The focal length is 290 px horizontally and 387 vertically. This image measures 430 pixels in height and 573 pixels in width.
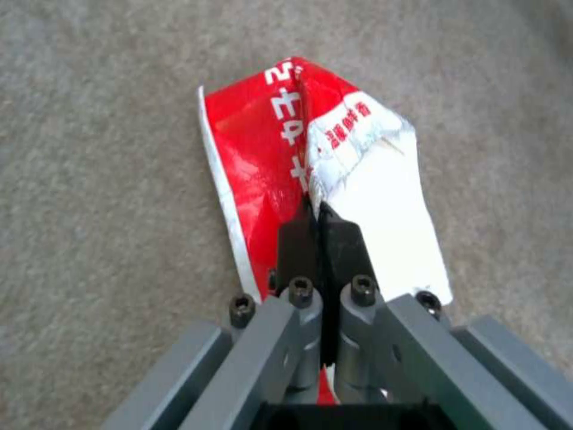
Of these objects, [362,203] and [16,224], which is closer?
[16,224]

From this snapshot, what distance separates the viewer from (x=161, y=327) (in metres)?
0.128

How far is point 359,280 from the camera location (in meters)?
0.095

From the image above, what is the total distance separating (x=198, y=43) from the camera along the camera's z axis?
0.515ft

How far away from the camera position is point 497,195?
257mm

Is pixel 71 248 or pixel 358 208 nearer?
pixel 71 248

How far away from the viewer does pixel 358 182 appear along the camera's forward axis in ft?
0.491

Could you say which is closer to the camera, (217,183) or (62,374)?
(62,374)

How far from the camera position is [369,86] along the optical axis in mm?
204

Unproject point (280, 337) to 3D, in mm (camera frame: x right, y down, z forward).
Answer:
(-2, 23, 74)

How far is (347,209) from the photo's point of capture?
0.147 meters

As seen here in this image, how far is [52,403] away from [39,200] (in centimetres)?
6.0

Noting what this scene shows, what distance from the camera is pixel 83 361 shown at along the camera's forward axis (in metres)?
0.114

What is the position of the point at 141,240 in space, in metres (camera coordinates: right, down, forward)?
(-0.066, 0.008, 0.129)

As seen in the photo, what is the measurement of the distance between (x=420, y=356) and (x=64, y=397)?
0.128 metres

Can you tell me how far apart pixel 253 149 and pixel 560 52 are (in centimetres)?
41.8

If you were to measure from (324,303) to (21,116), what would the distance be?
13.7 centimetres
